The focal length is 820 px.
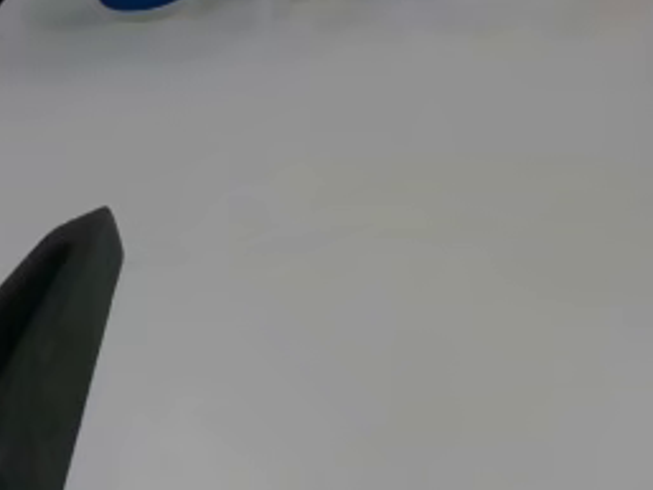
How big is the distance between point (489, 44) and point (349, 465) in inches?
11.11

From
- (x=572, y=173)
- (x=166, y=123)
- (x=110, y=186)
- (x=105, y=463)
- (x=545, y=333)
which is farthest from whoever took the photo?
(x=166, y=123)

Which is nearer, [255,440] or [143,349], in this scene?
[255,440]

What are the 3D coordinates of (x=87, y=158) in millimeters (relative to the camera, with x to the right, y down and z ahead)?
(-114, -41, 403)

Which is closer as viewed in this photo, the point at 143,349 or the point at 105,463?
the point at 105,463

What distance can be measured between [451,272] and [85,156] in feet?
0.637

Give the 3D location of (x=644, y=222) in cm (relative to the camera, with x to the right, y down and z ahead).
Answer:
(13.1, -0.9, 33.0)

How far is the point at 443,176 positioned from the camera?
0.366 metres

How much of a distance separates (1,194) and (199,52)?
145mm

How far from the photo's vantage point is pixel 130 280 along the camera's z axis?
333mm

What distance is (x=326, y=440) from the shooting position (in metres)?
0.264

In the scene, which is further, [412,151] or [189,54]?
[189,54]

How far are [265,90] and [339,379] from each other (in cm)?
20.4

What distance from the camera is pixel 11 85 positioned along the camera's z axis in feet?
1.530

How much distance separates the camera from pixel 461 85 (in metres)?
0.425

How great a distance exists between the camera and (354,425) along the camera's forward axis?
0.268m

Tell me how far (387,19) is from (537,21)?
0.087m

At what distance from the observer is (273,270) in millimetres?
330

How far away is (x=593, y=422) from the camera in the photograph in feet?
0.848

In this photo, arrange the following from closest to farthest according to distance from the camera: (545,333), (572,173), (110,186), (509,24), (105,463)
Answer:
(105,463)
(545,333)
(572,173)
(110,186)
(509,24)

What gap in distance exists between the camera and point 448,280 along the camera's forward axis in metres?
0.315

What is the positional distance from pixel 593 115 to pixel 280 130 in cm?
15.3

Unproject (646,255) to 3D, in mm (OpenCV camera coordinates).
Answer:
(126, 4, 315)
